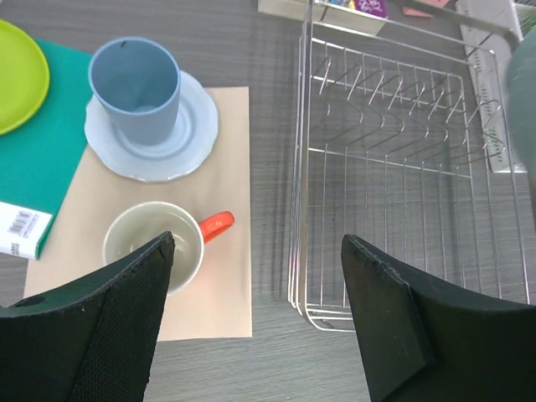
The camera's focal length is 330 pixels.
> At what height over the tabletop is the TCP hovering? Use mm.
249
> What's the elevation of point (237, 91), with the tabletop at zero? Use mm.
17
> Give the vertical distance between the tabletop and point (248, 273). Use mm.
16
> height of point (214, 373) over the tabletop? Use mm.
0
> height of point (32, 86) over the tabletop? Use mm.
15
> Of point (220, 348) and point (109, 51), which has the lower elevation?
point (220, 348)
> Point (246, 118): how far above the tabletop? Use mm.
18
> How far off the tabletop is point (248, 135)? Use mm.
18
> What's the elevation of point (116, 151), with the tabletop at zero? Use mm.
19
